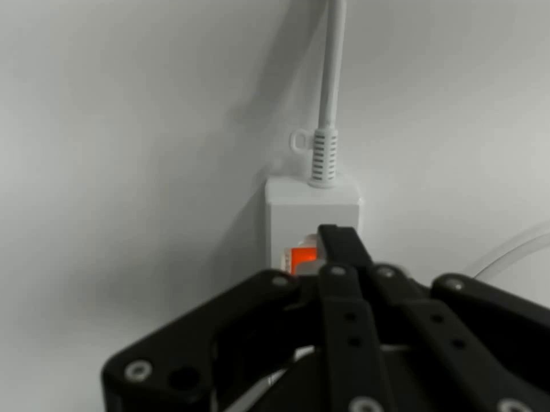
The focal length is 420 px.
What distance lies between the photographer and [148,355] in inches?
3.51

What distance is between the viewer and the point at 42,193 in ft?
0.807

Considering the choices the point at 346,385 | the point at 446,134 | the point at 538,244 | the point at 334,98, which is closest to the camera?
the point at 346,385

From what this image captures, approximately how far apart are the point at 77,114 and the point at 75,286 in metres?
0.114

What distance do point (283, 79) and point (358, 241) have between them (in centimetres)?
10.8

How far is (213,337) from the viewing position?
95 millimetres

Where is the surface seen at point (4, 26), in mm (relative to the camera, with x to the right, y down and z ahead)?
(-139, -92, 212)

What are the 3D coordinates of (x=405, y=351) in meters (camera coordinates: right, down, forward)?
(0.030, 0.033, 0.097)

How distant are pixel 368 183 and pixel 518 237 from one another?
0.099m

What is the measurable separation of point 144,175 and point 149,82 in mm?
53

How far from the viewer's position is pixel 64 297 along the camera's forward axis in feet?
0.898

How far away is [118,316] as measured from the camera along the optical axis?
28.0cm

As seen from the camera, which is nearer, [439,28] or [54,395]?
[439,28]

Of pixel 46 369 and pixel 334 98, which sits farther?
pixel 46 369

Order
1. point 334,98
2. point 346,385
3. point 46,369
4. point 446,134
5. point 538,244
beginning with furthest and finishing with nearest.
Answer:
point 46,369, point 538,244, point 446,134, point 334,98, point 346,385

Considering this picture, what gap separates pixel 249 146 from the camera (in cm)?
23.5

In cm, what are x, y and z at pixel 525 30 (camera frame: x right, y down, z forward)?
(12.4, -8.8, 21.4)

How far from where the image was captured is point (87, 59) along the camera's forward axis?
21.8 cm

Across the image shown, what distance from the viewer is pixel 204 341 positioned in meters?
0.094

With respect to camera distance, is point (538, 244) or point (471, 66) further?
point (538, 244)

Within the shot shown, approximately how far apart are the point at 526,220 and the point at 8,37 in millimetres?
304

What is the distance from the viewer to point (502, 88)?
0.224 meters

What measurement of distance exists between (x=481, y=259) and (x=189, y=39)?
0.214 metres
